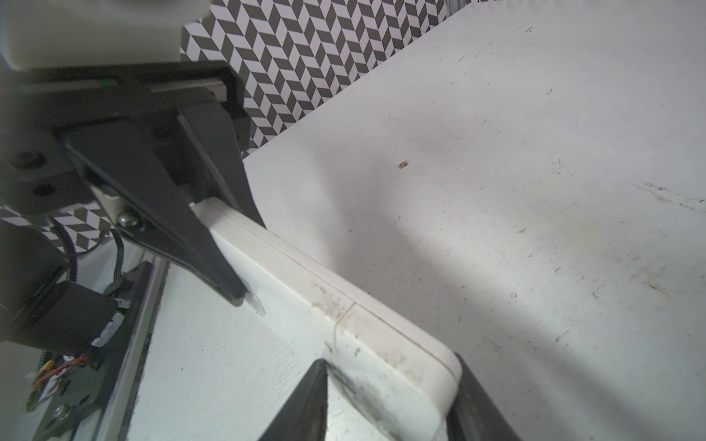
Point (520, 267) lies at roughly 16.0 centimetres from the camera.
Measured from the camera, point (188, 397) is 20.2 centimetres away.
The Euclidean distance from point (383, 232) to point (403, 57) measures 45.1 centimetres.
